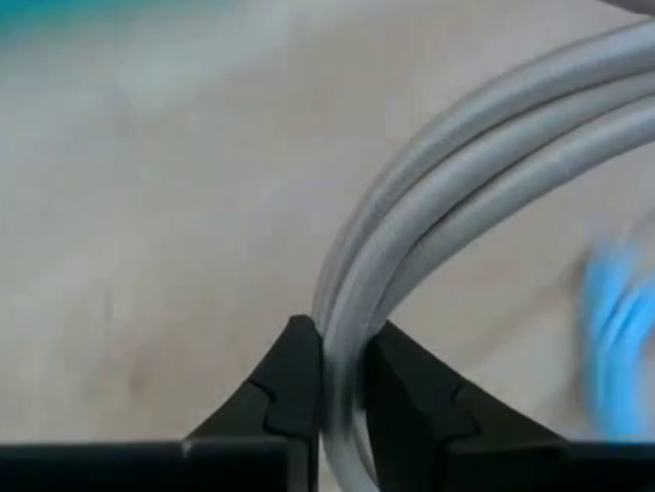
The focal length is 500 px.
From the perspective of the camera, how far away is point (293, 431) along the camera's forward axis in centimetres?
6.0

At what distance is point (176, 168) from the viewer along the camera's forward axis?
9.09 inches

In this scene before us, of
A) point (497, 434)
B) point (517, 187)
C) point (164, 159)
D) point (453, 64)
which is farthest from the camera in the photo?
point (453, 64)

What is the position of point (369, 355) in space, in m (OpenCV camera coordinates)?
(0.007, 0.020, 0.090)

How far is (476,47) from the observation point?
290 mm

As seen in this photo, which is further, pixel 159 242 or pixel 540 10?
pixel 540 10

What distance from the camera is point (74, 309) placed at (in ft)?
0.689

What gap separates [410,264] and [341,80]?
194 mm

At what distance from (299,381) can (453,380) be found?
0.91 inches

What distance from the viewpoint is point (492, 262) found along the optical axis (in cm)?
27.4

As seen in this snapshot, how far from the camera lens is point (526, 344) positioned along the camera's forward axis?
0.895 feet

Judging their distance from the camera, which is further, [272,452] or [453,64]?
[453,64]

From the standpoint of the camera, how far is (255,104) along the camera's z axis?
24.7 centimetres

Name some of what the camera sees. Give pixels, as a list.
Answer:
- coiled white cable (518,134)

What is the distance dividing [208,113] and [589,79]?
187 mm

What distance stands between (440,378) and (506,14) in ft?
0.936

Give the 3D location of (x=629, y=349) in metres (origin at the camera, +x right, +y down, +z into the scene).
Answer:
(0.165, 0.057, 0.284)

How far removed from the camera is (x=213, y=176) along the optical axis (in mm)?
236
